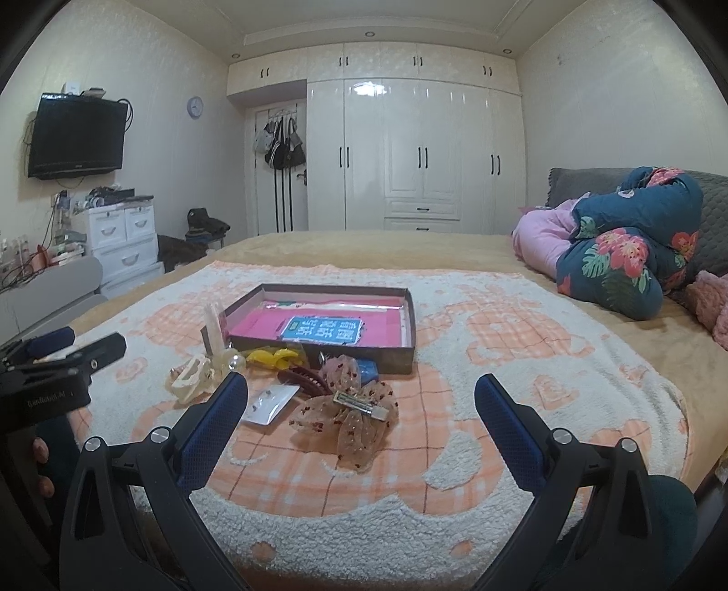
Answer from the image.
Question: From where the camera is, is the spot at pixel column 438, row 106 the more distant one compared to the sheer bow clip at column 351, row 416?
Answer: yep

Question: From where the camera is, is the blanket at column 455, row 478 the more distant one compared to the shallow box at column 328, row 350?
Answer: nope

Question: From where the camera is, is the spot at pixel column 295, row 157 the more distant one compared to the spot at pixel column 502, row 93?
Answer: yep

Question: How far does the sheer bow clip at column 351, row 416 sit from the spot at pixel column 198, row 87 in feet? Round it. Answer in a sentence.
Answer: The vector from the spot at pixel column 198, row 87 to the sheer bow clip at column 351, row 416 has a length of 10 ft.

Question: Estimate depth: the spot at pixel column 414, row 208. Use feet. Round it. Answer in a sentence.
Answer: Looking through the camera, the spot at pixel column 414, row 208 is about 9 ft away.

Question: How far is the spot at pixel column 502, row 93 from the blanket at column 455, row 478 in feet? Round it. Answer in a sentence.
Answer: The actual distance between the spot at pixel column 502, row 93 and the blanket at column 455, row 478 is close to 11 ft.

